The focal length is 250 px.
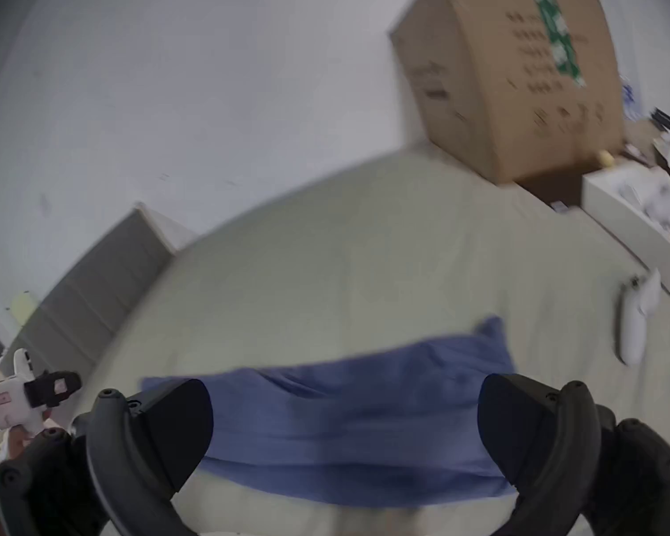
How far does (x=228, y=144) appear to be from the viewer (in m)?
0.995

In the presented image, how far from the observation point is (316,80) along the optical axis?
0.832 m

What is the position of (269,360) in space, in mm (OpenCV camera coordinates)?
(-103, 147, 373)

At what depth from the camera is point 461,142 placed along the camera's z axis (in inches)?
23.87

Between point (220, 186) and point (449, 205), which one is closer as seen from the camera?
point (449, 205)

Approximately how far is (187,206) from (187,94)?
583 mm

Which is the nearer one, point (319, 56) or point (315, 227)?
point (315, 227)

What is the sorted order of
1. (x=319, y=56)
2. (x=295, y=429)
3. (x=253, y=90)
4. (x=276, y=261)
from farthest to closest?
(x=253, y=90) → (x=319, y=56) → (x=276, y=261) → (x=295, y=429)

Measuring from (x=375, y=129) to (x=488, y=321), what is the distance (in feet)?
3.097

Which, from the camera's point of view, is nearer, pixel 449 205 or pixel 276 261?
pixel 449 205

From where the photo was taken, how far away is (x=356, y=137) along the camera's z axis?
97.8 cm

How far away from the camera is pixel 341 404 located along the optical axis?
27.3 centimetres

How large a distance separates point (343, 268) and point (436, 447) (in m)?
0.349

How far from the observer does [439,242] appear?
0.424 meters

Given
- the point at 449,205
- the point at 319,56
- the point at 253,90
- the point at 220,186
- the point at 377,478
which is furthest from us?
the point at 220,186

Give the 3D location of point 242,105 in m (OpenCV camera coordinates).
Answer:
(-0.401, -0.693, 0.889)

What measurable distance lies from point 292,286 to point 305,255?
10.2 centimetres

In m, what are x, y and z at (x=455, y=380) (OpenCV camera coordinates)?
(0.128, 0.122, 0.234)

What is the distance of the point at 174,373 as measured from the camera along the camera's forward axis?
1.446 ft

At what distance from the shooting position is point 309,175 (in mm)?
1086

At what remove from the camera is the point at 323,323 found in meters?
0.393

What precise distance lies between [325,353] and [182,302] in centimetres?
59.8

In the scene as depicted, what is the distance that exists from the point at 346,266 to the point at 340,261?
0.025m
